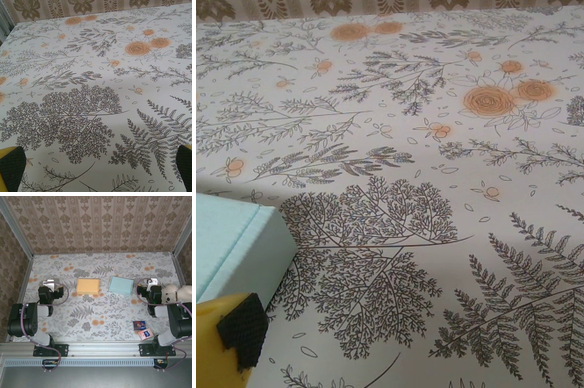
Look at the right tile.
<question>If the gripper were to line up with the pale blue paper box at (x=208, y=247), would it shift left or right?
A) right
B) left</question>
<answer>B</answer>
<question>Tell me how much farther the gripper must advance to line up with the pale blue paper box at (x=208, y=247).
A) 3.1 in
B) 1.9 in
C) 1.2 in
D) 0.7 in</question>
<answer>B</answer>
